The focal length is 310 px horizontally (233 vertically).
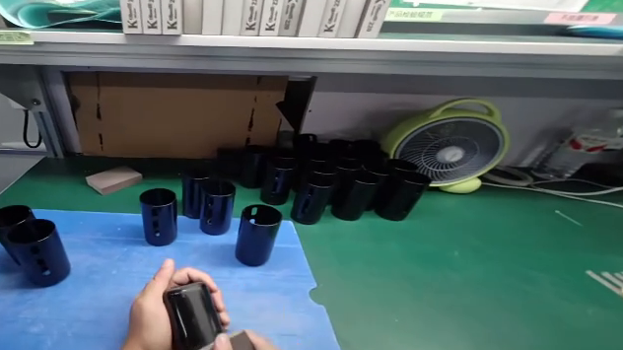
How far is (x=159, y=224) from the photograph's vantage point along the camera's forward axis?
0.420 m

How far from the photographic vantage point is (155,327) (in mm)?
275

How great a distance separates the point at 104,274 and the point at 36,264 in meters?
0.101

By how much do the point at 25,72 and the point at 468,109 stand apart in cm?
88.0

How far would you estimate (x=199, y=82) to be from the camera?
0.637m

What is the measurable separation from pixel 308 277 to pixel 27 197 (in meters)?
0.561

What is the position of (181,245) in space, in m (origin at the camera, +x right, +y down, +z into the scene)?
(-0.202, 0.155, 0.464)

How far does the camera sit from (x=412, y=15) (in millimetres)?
610

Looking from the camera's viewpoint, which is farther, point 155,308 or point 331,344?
point 331,344

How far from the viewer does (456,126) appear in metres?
0.739

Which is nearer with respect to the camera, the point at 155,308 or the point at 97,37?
the point at 155,308

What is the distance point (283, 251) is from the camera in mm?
516

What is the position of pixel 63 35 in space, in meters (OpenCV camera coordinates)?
(-0.307, -0.241, 0.303)

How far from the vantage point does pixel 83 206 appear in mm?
496

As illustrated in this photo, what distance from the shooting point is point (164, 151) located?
702mm

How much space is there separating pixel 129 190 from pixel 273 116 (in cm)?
40.8

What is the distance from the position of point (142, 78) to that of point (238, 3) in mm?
358

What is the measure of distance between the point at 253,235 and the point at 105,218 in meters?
0.282

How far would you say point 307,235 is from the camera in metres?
0.576

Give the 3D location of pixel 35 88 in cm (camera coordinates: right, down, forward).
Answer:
(-56.4, -24.3, 48.5)
